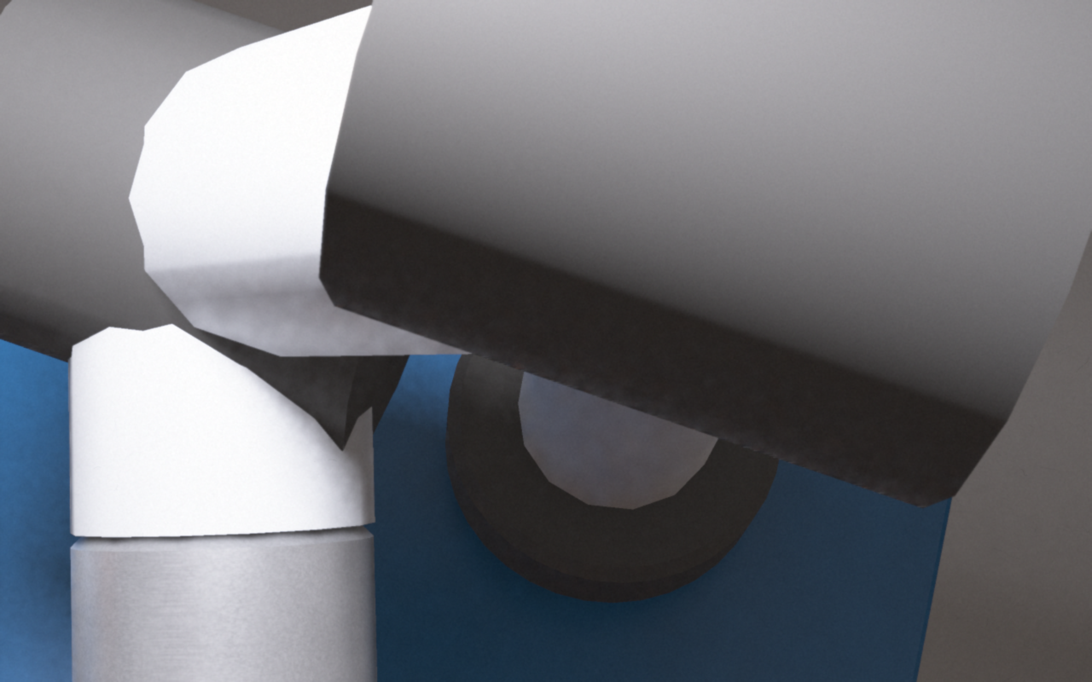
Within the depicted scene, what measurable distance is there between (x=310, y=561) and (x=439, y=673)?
0.715ft

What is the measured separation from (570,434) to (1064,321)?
1184 mm

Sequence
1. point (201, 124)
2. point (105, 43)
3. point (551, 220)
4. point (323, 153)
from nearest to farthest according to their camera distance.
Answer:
point (551, 220) < point (323, 153) < point (201, 124) < point (105, 43)

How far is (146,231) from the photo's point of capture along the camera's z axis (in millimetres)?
332

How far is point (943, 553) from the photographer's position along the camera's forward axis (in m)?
1.483

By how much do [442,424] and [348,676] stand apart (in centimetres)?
23.8

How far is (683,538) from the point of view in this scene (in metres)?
0.542

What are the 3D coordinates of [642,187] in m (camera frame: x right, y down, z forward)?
(0.012, -0.019, 0.210)

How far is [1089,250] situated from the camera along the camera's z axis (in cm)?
161.1

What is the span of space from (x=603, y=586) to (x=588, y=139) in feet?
1.154

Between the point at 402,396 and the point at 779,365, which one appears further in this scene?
the point at 402,396

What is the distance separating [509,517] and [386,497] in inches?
2.20

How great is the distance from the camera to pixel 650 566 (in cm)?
53.8

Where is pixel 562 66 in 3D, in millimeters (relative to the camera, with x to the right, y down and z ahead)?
(2, -34, 208)

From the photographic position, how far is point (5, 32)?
1.118ft

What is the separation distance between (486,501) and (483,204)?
1.098 ft

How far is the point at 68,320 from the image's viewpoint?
0.348 meters

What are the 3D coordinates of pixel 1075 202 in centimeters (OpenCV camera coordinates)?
(6.4, -1.7, 20.4)

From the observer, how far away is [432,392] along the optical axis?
59.1 cm

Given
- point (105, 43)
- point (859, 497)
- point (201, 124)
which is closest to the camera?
point (201, 124)

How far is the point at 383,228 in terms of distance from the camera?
0.726 ft

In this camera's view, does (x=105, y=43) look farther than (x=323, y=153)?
Yes
